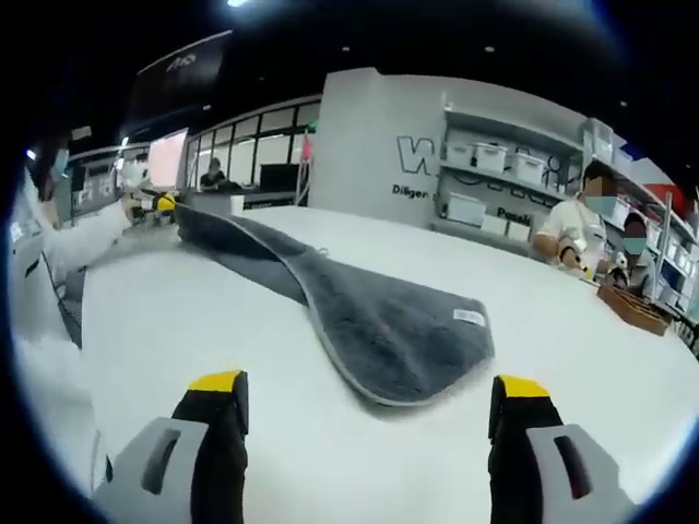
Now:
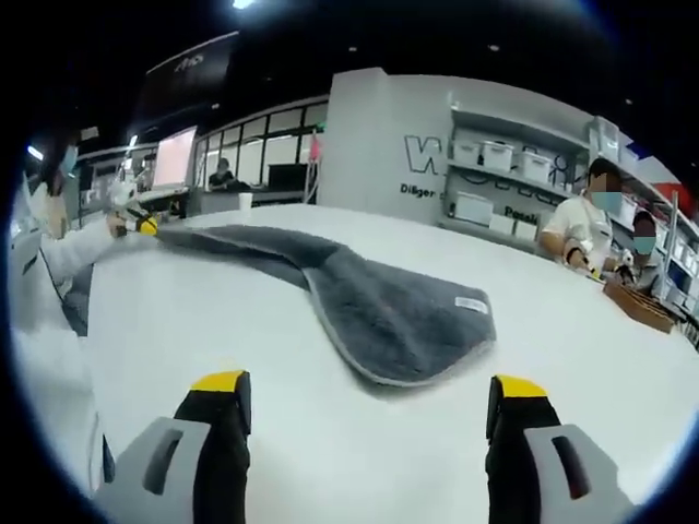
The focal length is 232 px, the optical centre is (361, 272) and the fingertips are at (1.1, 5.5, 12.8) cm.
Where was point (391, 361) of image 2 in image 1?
[391, 382]
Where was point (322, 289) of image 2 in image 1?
[320, 303]
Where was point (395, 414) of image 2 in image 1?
[394, 434]
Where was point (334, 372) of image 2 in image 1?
[333, 390]
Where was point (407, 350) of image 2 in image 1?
[408, 371]
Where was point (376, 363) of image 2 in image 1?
[376, 384]
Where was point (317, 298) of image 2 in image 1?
[315, 313]
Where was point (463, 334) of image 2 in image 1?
[463, 352]
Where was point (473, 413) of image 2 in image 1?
[472, 429]
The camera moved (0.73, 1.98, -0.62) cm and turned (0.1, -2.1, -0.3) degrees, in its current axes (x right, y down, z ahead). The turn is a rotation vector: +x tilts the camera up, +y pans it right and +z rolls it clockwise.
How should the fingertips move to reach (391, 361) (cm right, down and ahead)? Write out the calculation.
Match in image 1: (391, 382)
Lens distortion: too large to triangulate
Depth ≈ 19.7 cm
Right of the camera ≈ 2.7 cm
Down from the camera ≈ 8.1 cm
Offset = (right, down, depth) - fingertips = (2.7, 8.1, 19.7) - (1.1, 5.5, 12.8) = (1.6, 2.6, 6.9) cm
If I closed now, would that point be between the fingertips? no
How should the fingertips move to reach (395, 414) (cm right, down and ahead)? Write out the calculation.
Match in image 1: (394, 434)
Lens distortion: too large to triangulate
Depth ≈ 15.0 cm
Right of the camera ≈ 2.6 cm
Down from the camera ≈ 10.8 cm
Offset = (right, down, depth) - fingertips = (2.6, 10.8, 15.0) - (1.1, 5.5, 12.8) = (1.5, 5.3, 2.2) cm
If I closed now, would that point be between the fingertips? no
